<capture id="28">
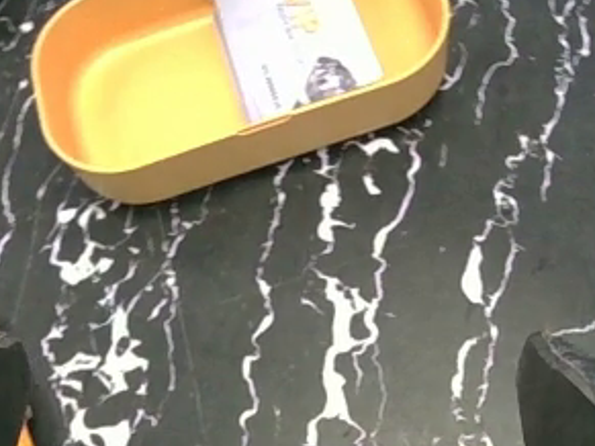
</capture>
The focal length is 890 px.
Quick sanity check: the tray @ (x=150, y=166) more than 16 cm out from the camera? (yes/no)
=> Yes
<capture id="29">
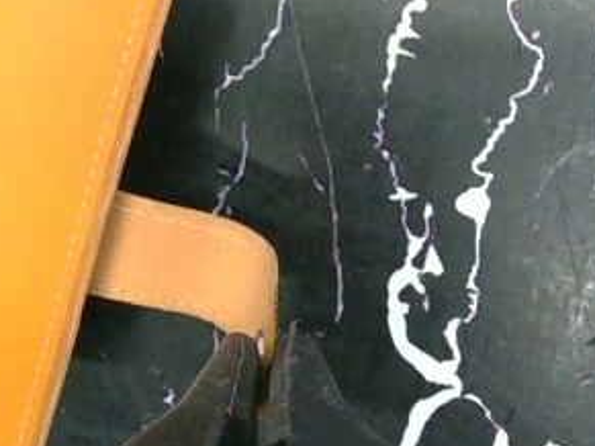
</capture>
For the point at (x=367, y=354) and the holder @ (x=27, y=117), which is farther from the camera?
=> The point at (x=367, y=354)
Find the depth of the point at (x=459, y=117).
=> 18.4 cm
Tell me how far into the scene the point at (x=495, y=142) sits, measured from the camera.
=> 18.4 cm
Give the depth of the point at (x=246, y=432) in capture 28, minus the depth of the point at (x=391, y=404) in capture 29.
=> 17.5 cm
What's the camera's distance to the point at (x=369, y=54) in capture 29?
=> 18.4 cm
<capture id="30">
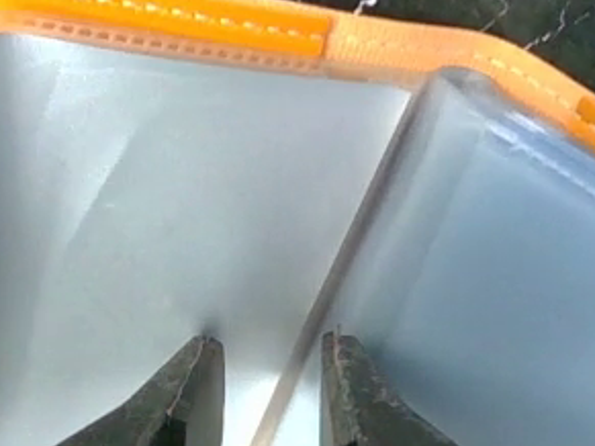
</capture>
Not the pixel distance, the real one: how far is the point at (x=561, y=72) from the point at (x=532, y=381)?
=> 4.4 cm
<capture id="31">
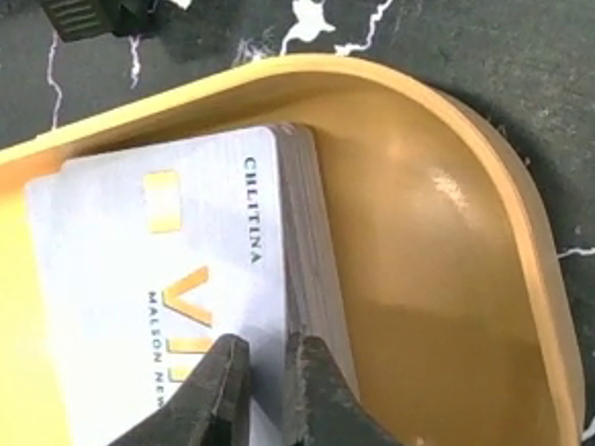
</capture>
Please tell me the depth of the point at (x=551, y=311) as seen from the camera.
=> 13.6 cm
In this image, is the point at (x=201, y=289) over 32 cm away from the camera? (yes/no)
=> No
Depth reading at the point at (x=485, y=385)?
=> 17.2 cm
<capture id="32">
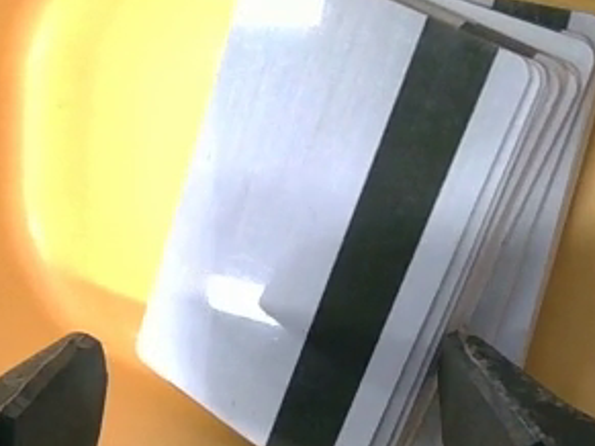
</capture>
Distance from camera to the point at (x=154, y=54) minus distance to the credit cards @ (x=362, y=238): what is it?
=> 5.1 cm
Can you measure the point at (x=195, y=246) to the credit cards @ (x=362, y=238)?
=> 3.7 cm
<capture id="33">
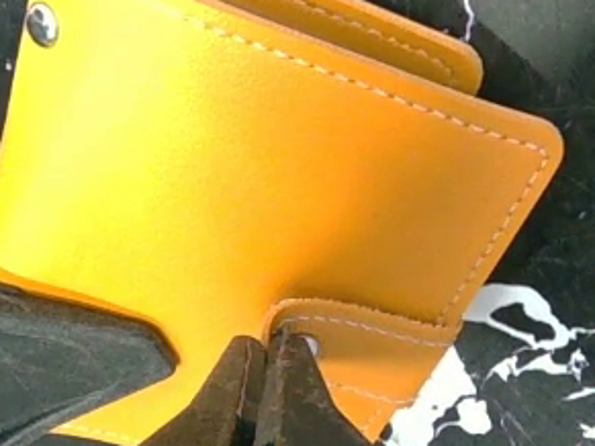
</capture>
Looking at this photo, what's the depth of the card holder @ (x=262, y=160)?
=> 13.6 cm
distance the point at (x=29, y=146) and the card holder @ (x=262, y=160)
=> 3.9 cm
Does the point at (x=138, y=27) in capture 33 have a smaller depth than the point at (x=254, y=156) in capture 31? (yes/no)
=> Yes
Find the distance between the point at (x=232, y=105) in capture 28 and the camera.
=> 43.4 cm
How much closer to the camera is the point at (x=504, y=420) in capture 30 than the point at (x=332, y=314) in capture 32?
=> 2.8 cm
